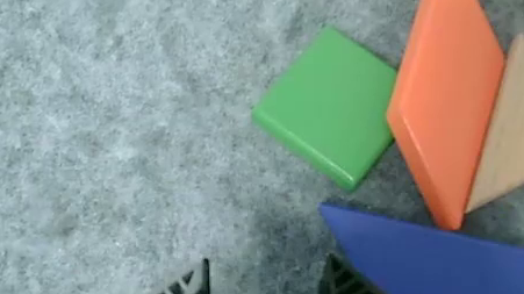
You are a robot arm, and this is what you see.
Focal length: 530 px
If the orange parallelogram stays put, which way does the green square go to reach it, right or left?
right

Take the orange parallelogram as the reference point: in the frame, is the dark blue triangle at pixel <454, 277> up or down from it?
down

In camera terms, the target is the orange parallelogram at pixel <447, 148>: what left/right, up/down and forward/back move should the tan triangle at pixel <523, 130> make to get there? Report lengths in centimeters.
1.9 cm left / 0.4 cm down / 0.3 cm back

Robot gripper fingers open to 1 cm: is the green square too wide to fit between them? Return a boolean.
true

